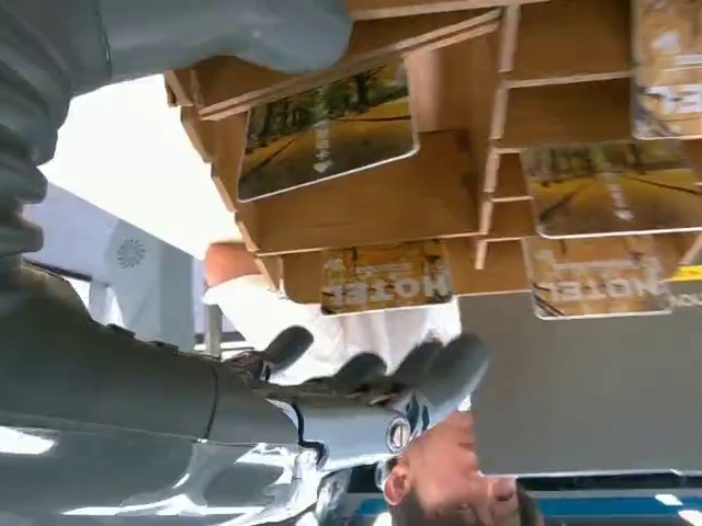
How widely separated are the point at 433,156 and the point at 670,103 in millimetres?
98

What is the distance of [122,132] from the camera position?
35.2cm

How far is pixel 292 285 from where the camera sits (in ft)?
0.765

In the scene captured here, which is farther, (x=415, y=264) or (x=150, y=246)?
(x=150, y=246)

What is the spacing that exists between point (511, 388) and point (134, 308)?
1.351 metres

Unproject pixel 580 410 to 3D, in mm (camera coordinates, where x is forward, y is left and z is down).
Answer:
(318, -158, 101)

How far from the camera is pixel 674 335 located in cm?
33.4

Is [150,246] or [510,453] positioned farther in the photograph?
[150,246]

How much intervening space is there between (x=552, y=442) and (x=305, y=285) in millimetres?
206

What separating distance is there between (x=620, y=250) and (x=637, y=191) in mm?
47

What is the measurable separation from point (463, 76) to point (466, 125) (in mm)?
26

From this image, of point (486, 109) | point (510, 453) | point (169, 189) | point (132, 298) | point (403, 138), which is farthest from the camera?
point (132, 298)

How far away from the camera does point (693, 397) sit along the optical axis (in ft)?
1.025

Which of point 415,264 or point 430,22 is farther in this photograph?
point 415,264

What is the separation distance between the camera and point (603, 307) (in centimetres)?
18.4

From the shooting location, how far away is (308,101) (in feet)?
0.470

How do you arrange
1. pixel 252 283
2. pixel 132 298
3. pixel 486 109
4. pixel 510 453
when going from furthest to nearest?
pixel 132 298, pixel 252 283, pixel 510 453, pixel 486 109

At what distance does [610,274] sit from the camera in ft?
0.621

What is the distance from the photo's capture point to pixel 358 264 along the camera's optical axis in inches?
8.18

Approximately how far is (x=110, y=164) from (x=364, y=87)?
325mm

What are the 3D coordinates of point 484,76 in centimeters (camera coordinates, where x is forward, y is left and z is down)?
(16.6, -4.7, -6.6)

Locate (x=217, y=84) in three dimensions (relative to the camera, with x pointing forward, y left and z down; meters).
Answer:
(0.149, 0.041, -0.056)

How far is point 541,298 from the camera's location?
189 mm
